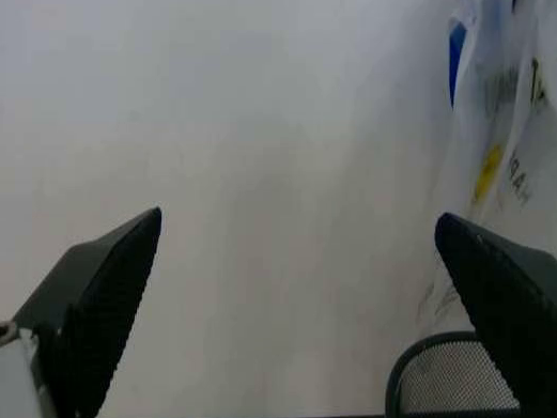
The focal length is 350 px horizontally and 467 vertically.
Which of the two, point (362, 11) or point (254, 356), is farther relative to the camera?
point (254, 356)

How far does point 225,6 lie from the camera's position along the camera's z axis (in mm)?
442

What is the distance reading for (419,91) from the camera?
1.536ft

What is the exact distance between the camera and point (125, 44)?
446mm

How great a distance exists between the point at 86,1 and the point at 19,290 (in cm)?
33.6

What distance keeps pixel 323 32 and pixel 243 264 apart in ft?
0.870

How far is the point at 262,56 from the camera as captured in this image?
0.457m

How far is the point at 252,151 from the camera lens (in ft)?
1.584

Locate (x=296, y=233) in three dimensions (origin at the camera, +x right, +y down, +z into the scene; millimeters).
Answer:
(27, 27, 511)

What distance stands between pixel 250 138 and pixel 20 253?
0.367 metres

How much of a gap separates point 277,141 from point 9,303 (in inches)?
17.81

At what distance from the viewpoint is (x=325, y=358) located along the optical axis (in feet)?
1.833

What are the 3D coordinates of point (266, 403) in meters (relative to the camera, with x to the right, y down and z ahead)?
(-0.019, 0.244, 0.575)

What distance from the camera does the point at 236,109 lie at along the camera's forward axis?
0.470 m

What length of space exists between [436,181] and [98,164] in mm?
471

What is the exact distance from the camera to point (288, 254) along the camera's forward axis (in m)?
0.517

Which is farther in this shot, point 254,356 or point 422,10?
point 254,356

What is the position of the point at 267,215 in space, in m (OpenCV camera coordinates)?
(-0.015, 0.007, 0.504)

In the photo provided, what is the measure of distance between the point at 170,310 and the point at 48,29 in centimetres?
32.9

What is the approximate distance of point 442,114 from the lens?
1.561ft
